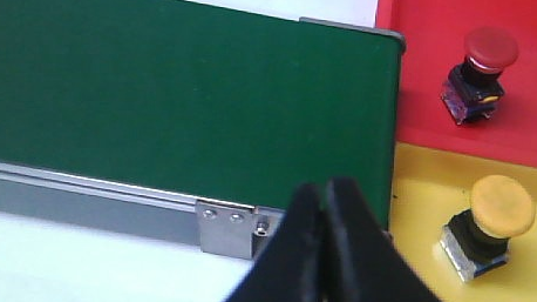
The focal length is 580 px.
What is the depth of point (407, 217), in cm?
40.7
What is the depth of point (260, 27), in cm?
41.2
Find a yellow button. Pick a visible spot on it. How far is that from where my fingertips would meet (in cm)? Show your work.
Where the fingertips would meet: pixel (335, 227), depth ≈ 11.7 cm
Yellow button: pixel (503, 208), depth ≈ 33.4 cm
Ahead = object depth - fingertip depth = 33.4 - 11.7 = 21.7 cm
Right of the fingertips ≈ 10.2 cm
Down from the fingertips ≈ 4.9 cm
Distance = √(ahead² + right² + down²) = √(21.7² + 10.2² + 4.9²) = 24.5 cm
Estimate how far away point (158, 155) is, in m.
0.342
